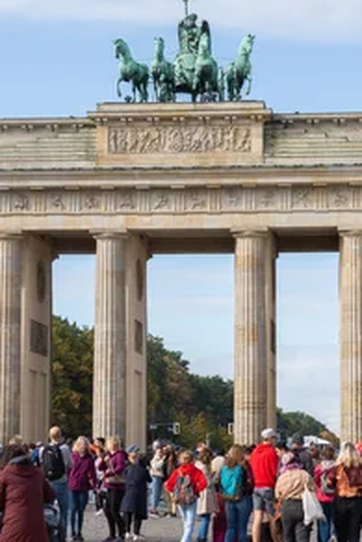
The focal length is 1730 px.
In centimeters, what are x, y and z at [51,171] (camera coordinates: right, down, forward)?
(-591, -452, 7906)

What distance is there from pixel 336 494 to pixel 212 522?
7.58 metres

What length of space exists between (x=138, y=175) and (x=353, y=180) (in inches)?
384

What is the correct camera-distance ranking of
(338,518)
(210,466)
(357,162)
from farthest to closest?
(357,162), (210,466), (338,518)

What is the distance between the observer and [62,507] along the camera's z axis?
3437 centimetres

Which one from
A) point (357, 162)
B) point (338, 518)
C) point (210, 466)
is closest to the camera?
point (338, 518)

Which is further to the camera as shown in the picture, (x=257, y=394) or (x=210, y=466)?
(x=257, y=394)

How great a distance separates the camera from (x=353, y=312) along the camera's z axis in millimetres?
77621

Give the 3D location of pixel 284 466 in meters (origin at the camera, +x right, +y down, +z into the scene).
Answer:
(1.78, 3.35, 29.63)

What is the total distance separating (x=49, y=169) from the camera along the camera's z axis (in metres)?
79.1

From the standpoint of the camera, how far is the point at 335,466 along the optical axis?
30.2 m

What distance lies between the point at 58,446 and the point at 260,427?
45.1 m

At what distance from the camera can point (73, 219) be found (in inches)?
3139

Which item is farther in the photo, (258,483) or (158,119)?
(158,119)

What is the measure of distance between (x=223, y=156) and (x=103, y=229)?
643cm

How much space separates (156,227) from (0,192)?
734cm

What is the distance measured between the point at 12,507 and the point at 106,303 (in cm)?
5849

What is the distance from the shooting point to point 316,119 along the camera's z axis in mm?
78828

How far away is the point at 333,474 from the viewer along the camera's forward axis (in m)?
30.0

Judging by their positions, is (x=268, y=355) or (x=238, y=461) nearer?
(x=238, y=461)

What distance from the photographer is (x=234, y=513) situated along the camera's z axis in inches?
1236

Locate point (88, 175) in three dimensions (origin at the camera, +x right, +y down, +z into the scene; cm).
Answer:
(-422, -435, 7896)

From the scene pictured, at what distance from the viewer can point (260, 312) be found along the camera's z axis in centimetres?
7826
